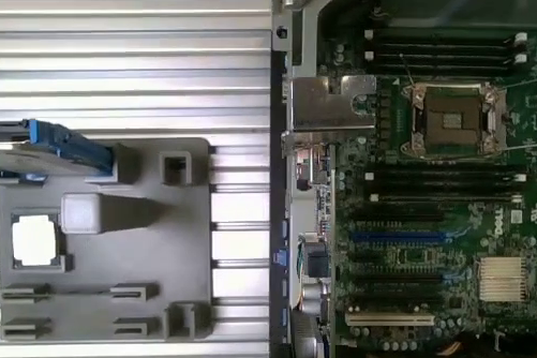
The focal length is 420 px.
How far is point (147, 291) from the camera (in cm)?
41.5
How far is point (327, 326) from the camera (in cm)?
14.0
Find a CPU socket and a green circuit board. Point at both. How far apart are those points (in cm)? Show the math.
CPU socket: at (457, 120), depth ≈ 41.2 cm
Green circuit board: at (459, 236), depth ≈ 41.8 cm
Gap across the image ≈ 11.4 cm
Depth gap = 41.8 − 41.2 = 0.6 cm
Distance = √(gap across the image² + depth gap²) = √(11.4² + 0.6²) = 11.4 cm
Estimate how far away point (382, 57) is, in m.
0.408
